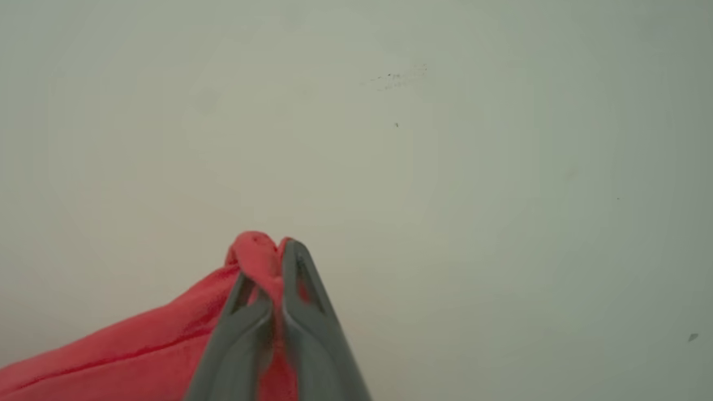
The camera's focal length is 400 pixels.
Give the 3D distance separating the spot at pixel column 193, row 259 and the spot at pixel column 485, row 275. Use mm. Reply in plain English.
As the crow flies, the spot at pixel column 193, row 259 to the spot at pixel column 485, row 275 is 186 millimeters.
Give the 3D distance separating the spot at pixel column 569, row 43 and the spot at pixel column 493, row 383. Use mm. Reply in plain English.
As the crow flies, the spot at pixel column 569, row 43 to the spot at pixel column 493, row 383 is 206 millimeters.
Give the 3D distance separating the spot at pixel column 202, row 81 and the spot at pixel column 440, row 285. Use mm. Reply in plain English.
As the crow flies, the spot at pixel column 202, row 81 to the spot at pixel column 440, row 285 is 192 millimeters.
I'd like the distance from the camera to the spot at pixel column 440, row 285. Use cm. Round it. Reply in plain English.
The spot at pixel column 440, row 285 is at a depth of 26 centimeters.
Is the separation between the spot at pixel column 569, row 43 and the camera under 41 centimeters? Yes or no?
Yes.
